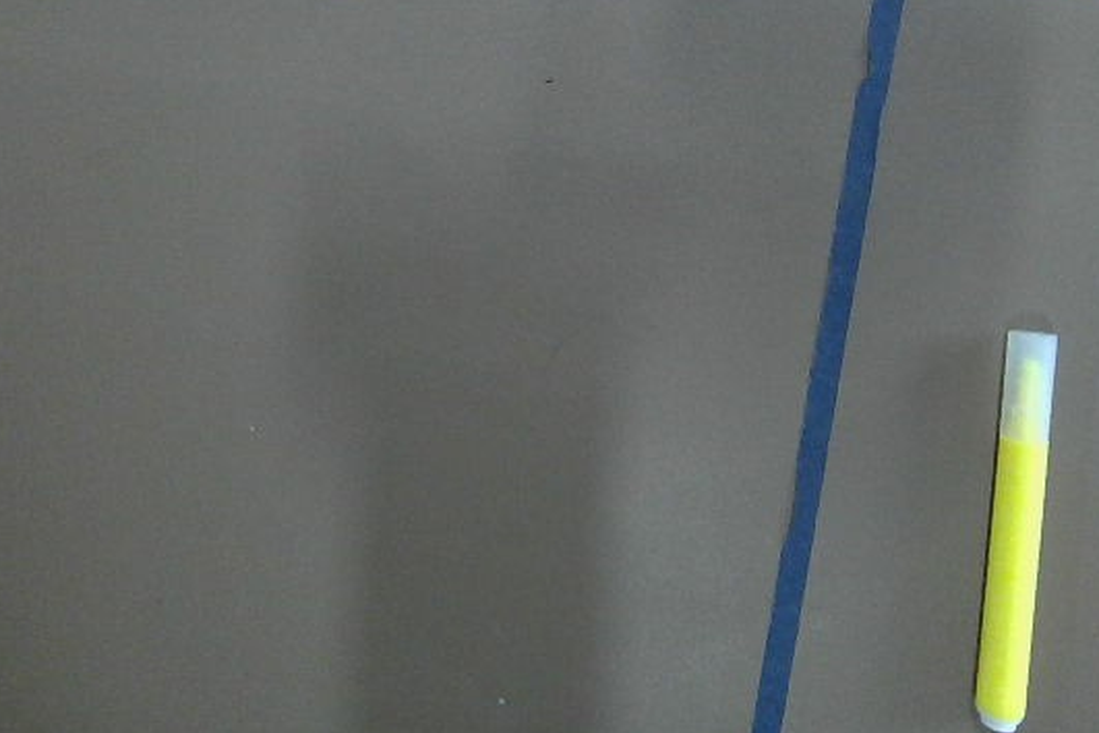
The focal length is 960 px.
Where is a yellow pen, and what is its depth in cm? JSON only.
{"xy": [1015, 535], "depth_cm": 32.0}
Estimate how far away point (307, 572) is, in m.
0.343
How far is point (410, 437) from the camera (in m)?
0.339
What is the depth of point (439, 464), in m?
0.338
